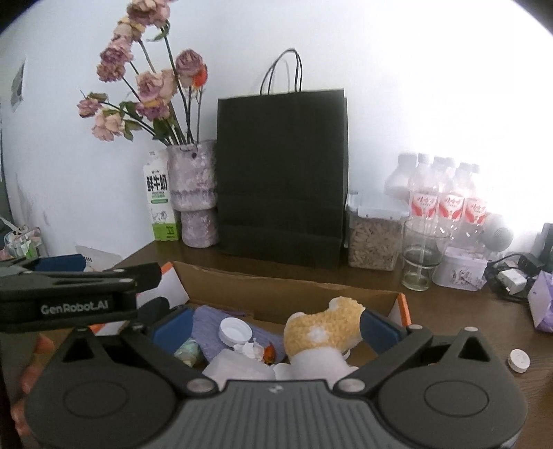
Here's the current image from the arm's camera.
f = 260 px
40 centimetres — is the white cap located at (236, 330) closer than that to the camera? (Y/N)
Y

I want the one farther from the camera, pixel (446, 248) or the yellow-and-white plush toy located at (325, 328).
pixel (446, 248)

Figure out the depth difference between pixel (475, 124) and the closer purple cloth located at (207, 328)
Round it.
8 centimetres

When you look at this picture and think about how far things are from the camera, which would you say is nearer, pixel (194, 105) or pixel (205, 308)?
pixel (205, 308)

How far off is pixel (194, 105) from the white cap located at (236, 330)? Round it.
50 centimetres

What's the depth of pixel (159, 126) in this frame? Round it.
48 centimetres

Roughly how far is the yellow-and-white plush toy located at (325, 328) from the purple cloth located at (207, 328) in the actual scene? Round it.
14 centimetres

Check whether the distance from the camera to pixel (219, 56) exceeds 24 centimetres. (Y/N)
Y

